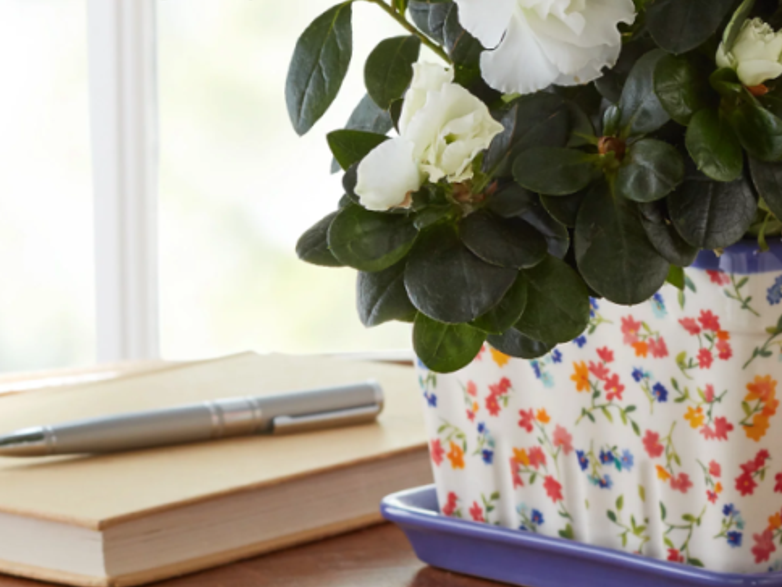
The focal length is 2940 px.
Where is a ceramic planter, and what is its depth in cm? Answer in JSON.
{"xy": [763, 406], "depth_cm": 86.8}
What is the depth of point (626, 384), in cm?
88.3
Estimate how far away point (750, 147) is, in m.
0.80
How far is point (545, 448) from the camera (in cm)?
90.8
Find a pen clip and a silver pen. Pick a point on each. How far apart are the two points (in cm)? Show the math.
Pen clip: pixel (325, 419), depth: about 103.8 cm
Silver pen: pixel (197, 424), depth: about 101.1 cm
Offset in the image plane: about 4.0 cm
Depth offset = 103.8 - 101.1 = 2.7 cm
Straight-line distance = sqrt(offset in the image plane^2 + depth offset^2) = sqrt(4.0^2 + 2.7^2) = 4.8 cm
